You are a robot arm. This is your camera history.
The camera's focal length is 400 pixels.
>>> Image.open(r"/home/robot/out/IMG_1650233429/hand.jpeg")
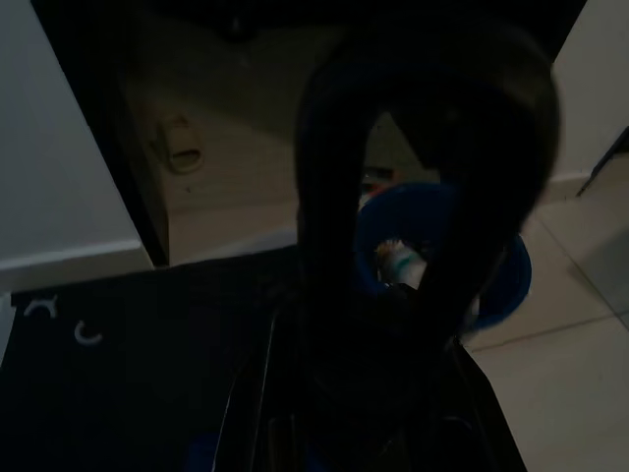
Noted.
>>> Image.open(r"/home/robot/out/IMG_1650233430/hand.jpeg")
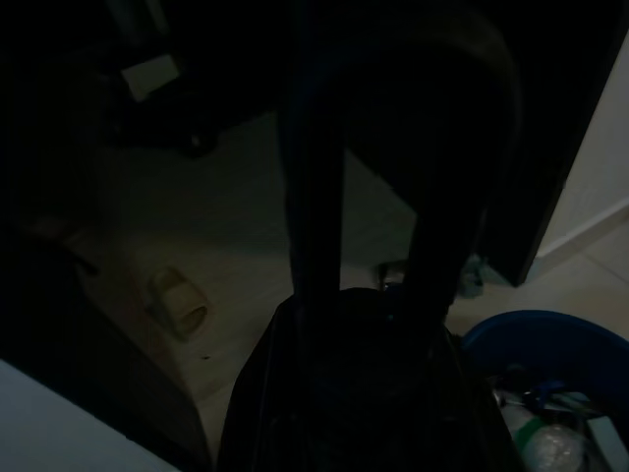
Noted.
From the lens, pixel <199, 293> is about 95.6 cm away.
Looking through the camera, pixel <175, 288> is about 95.1 cm away.
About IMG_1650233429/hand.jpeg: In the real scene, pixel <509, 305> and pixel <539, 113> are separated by 63.6 cm, point to point.
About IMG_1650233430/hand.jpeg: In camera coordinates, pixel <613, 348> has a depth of 55.0 cm.
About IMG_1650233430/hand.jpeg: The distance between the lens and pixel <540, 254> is 86.7 cm.
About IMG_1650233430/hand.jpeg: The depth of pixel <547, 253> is 87.8 cm.
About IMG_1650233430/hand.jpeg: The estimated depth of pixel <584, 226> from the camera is 90.5 cm.
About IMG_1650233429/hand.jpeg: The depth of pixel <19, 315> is 79.3 cm.
